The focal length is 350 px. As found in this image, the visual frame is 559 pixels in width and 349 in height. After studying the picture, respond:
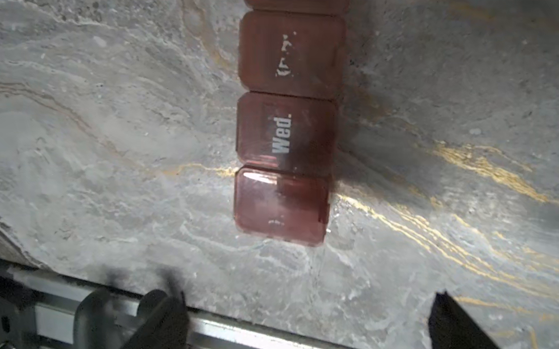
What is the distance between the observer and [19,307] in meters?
0.229

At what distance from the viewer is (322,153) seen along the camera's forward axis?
0.433 feet

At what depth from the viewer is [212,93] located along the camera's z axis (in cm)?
16.2

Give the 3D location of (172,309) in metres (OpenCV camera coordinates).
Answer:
(-0.026, 0.030, 0.094)

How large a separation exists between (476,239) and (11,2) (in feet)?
0.815

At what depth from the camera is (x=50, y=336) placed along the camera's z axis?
0.243 m

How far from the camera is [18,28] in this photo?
0.180 meters

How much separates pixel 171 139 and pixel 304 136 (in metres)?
0.077

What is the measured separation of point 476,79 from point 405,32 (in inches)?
1.32

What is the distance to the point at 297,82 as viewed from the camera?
4.98 inches

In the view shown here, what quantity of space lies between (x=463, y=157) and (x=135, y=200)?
0.163 metres

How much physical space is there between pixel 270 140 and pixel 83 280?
15.8cm

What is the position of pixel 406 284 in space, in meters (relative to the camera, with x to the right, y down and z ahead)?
(0.060, 0.047, 0.165)

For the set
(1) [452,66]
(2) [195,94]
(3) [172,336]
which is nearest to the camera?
(3) [172,336]

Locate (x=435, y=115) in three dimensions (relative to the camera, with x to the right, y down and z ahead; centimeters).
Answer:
(6.5, -2.3, 13.7)

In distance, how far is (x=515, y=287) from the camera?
15.1cm

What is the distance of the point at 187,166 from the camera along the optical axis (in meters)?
0.178

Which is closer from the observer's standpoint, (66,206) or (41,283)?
(66,206)

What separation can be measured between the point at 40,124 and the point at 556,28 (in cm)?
24.6

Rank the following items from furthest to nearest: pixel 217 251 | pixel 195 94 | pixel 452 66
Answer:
pixel 217 251 > pixel 195 94 > pixel 452 66

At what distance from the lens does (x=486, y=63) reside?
0.125m

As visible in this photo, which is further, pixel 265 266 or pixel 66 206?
pixel 66 206

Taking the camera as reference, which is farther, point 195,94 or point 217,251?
point 217,251
